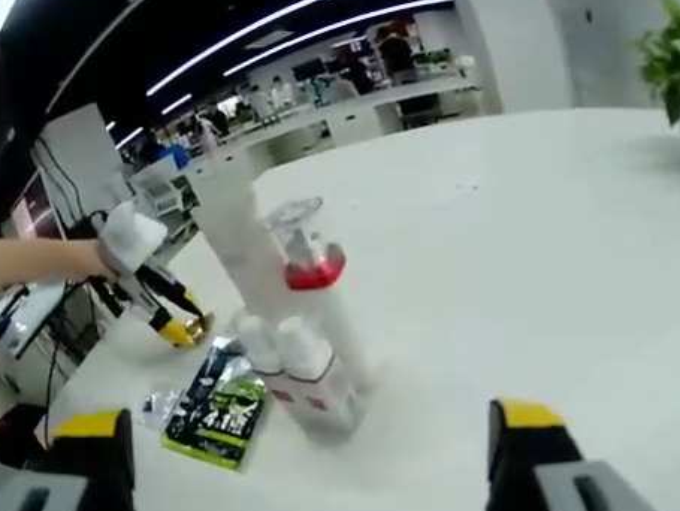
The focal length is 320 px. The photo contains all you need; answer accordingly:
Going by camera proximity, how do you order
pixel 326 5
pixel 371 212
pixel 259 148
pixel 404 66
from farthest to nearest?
pixel 326 5
pixel 404 66
pixel 259 148
pixel 371 212

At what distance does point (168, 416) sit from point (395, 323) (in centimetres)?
27.5

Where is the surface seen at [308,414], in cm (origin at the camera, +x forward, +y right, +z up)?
(21.6, -2.2, -12.0)

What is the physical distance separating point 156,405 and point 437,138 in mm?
909

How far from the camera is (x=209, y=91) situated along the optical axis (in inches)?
183.66

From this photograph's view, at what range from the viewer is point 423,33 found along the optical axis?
13.720ft

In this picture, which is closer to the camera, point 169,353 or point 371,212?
point 169,353

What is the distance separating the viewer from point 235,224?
0.680 feet

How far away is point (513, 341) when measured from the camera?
0.793 feet

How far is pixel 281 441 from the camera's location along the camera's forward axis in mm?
230

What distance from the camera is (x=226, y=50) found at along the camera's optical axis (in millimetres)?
4286

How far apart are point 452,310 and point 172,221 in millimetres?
3584

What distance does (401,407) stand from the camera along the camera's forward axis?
0.23 m

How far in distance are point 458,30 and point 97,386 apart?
19.515 feet

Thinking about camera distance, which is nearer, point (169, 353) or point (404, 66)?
point (169, 353)

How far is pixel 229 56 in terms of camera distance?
4.41 meters

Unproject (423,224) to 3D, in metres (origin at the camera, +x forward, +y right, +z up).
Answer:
(0.458, 0.126, 0.046)

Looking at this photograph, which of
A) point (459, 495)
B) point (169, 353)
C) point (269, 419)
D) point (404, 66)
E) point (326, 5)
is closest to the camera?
point (459, 495)

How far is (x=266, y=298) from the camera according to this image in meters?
0.23

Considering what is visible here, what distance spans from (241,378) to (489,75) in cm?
277.0

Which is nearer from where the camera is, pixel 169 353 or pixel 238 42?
pixel 169 353

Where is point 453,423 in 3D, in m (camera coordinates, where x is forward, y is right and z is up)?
(0.201, 0.088, -0.124)

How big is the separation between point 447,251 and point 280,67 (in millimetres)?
5531
